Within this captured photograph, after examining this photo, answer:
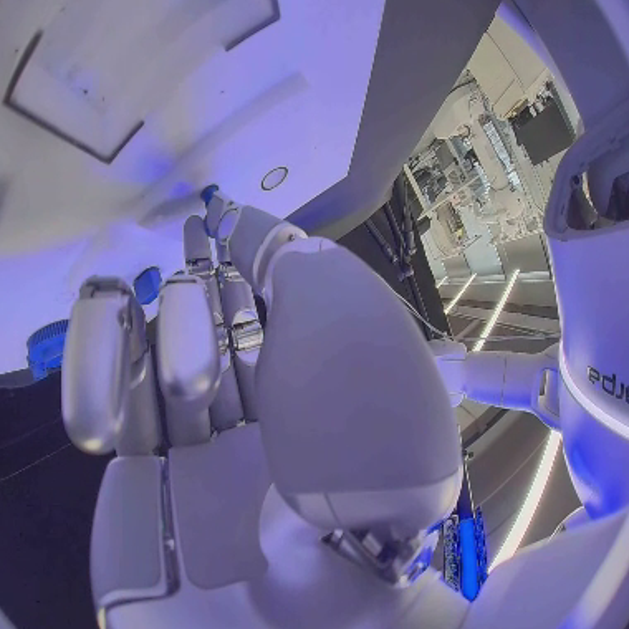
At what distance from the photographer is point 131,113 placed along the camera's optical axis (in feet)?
0.126

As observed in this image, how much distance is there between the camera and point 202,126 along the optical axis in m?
0.076

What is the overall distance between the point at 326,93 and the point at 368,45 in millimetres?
34

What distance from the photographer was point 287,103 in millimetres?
96

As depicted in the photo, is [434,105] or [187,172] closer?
[187,172]

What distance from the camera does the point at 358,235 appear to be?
672 mm

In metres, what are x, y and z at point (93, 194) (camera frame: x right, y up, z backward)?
(-0.097, 0.041, -0.062)

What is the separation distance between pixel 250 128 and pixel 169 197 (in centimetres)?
5.5

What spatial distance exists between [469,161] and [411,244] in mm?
3120

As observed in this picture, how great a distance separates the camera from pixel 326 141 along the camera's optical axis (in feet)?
0.506

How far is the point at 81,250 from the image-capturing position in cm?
7.9

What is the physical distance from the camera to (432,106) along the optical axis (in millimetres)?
197

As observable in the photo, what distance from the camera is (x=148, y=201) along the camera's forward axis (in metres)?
0.090

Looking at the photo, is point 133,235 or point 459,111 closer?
point 133,235

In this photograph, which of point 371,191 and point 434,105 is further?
point 371,191

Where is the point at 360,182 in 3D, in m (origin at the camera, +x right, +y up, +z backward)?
(0.070, 0.153, -0.304)

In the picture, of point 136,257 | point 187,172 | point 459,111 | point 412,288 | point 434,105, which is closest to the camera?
point 187,172

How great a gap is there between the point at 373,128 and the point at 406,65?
62 mm

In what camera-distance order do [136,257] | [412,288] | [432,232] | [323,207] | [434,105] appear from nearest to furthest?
[136,257] → [434,105] → [323,207] → [412,288] → [432,232]

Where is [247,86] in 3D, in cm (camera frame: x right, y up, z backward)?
(-2.7, 7.8, -7.3)

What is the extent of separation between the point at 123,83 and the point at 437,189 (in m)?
3.798

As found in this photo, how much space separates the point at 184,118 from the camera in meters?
0.066
